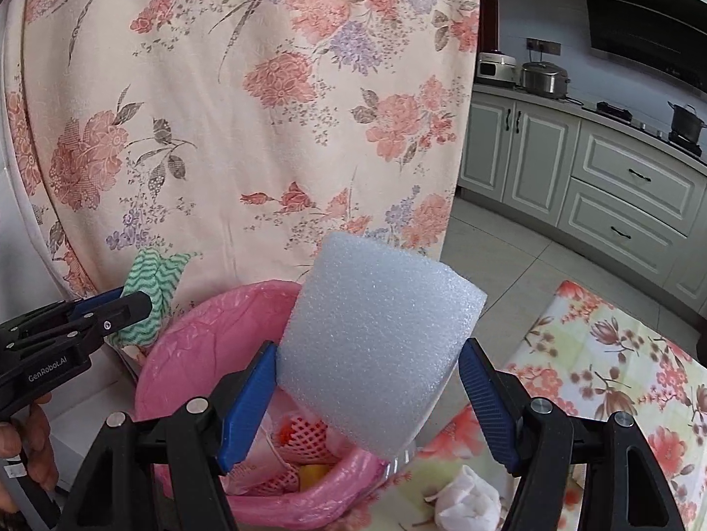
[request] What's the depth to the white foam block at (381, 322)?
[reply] 10.4 centimeters
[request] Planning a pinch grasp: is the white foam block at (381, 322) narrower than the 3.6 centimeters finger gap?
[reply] No
